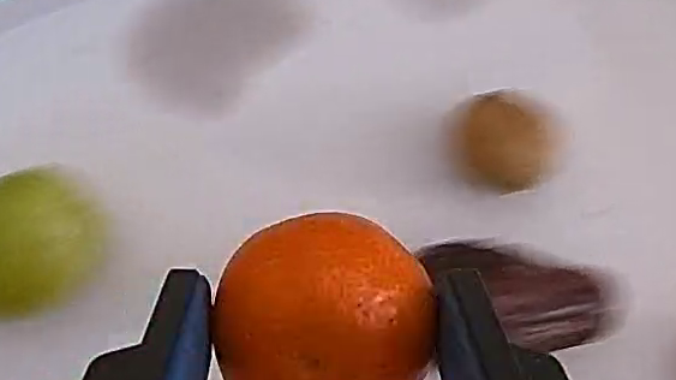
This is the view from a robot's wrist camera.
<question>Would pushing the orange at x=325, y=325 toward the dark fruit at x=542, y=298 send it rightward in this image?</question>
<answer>Yes.</answer>
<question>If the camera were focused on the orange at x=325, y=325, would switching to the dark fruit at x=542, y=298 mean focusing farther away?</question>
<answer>Yes.</answer>
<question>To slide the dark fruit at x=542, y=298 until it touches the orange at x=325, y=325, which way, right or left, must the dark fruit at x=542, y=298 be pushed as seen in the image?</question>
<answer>Left.</answer>
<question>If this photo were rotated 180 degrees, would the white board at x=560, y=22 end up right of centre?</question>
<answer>No.</answer>
